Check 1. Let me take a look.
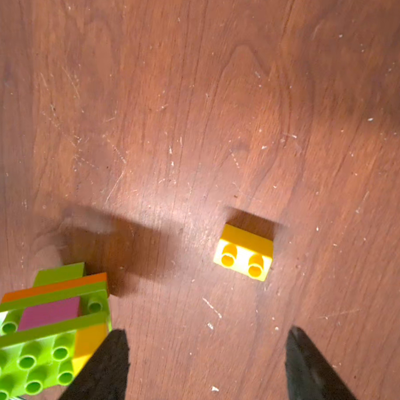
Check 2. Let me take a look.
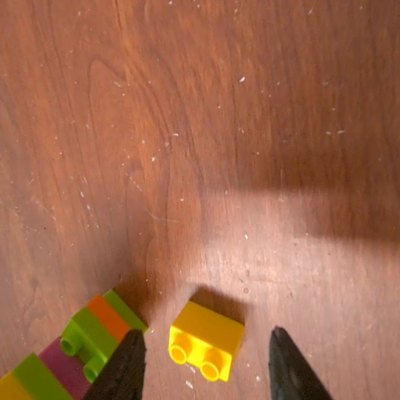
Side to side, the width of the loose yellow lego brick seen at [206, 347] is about 3.2 centimeters.
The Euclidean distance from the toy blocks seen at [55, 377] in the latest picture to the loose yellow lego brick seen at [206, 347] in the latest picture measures 7.0 centimeters.
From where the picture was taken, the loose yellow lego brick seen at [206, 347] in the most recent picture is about 13.4 centimeters away.
